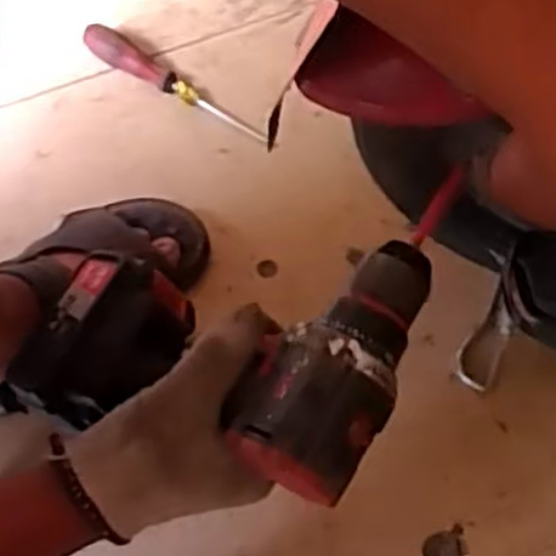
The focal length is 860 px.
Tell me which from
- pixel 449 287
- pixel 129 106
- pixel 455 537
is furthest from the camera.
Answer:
pixel 129 106

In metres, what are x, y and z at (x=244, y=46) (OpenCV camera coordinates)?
(-0.035, -0.243, 0.920)

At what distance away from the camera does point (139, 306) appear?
0.532 metres

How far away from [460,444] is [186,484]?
36.9cm

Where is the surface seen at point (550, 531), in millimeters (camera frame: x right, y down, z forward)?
(232, 215, 714)

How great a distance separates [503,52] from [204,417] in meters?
0.227

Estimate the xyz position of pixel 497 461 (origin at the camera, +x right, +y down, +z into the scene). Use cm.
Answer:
(19.0, 16.0, 73.4)

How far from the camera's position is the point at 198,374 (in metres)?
0.441

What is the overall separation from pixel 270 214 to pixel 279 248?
37 mm

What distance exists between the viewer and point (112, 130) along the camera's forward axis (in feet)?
2.908

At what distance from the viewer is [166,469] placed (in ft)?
1.421

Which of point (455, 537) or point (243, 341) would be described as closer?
point (243, 341)

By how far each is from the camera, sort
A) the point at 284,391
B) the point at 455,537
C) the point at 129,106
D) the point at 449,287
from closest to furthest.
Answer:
the point at 284,391
the point at 455,537
the point at 449,287
the point at 129,106

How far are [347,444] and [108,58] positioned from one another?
2.041ft

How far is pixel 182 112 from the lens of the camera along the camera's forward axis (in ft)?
2.915

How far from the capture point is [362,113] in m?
0.561

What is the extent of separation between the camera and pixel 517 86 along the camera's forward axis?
33.9 cm

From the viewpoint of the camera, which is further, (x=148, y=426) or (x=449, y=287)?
(x=449, y=287)

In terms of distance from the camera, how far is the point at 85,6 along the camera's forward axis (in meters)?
0.943

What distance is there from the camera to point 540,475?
729mm

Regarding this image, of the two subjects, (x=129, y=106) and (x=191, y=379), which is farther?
(x=129, y=106)

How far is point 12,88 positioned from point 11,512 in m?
0.585

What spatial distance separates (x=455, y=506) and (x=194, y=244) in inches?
13.23
